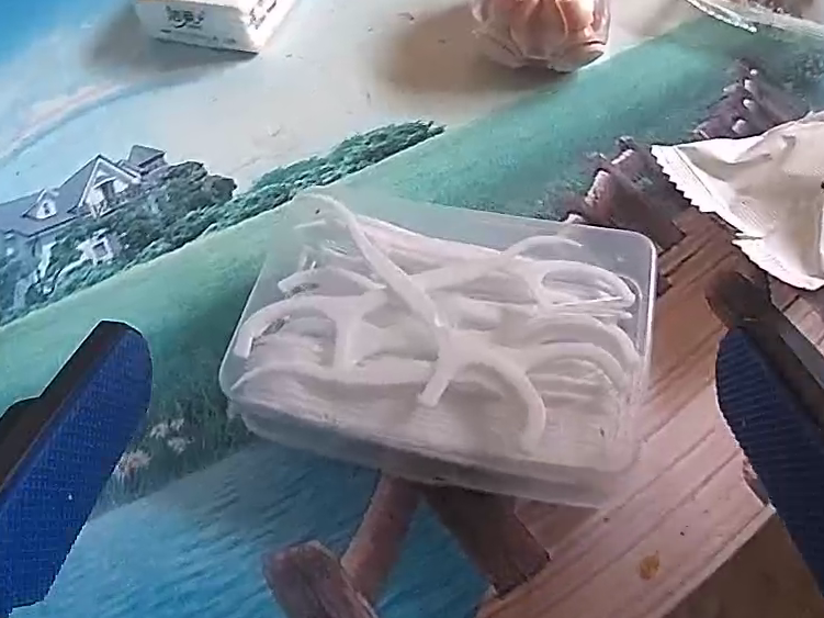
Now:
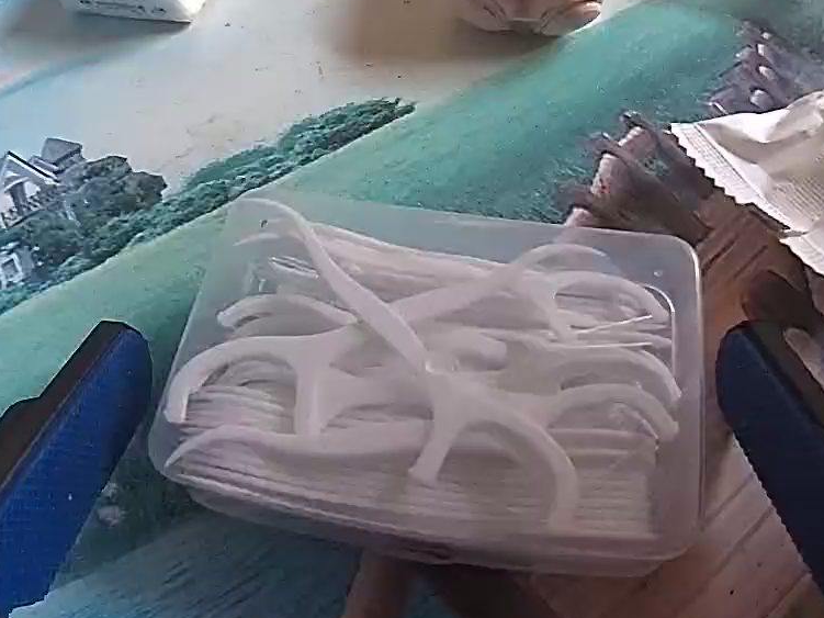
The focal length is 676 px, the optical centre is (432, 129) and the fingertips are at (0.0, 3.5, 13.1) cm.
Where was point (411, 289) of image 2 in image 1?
[428, 266]
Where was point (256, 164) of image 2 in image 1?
[311, 171]
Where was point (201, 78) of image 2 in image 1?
[266, 99]
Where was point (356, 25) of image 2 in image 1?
[398, 59]
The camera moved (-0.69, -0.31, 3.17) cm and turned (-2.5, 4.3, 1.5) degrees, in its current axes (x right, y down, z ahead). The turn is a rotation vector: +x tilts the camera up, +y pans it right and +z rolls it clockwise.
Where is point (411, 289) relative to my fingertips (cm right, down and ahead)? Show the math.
In image 1: (428, 266)
Lens distortion: small
With the camera's turn undone = (428, 266) rotated by (2.5, -4.3, -1.5) degrees = (381, 237)
Parallax in y = 237 − 289 = -52 px
Pixels from centre = 237 − 129 = 108 px
Depth = (focal length × move down − pixels from centre × move ahead) / parallax = (676 × (-0.31) − 108 × 3.17) / (-52) = (-209.56 − 342.36) / (-52) = -551.92 / (-52) = 10.6 cm
Right of the camera = (x − centre x) × depth / focal length = (411 − 432) × 10.6 / 676 = -0.3 cm
Down from the camera = (y − centre y) × depth / focal length = (289 − 129) × 10.6 / 676 = 2.5 cm
Offset = (right, down, depth) − fingertips = (-0.3, 2.5, 10.6) − (0.0, 3.5, 13.1) = (-0.3, -1.0, -2.5) cm
Is that point where the fingertips would close? maybe
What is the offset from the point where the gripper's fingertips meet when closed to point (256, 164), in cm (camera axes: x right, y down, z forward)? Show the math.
In image 1: (311, 171)
Lens distortion: small
With the camera's turn undone = (311, 171) rotated by (2.5, -4.3, -1.5) degrees = (259, 146)
Parallax in y = 146 − 164 = -18 px
Pixels from centre = 146 − 129 = 17 px
Depth = (focal length × move down − pixels from centre × move ahead) / parallax = (676 × (-0.31) − 17 × 3.17) / (-18) = (-209.56 − 53.89) / (-18) = -263.45 / (-18) = 14.6 cm
Right of the camera = (x − centre x) × depth / focal length = (256 − 432) × 14.6 / 676 = -3.8 cm
Down from the camera = (y − centre y) × depth / focal length = (164 − 129) × 14.6 / 676 = 0.8 cm
Offset = (right, down, depth) − fingertips = (-3.8, 0.8, 14.6) − (0.0, 3.5, 13.1) = (-3.8, -2.7, 1.5) cm
Is that point where the fingertips would close? no
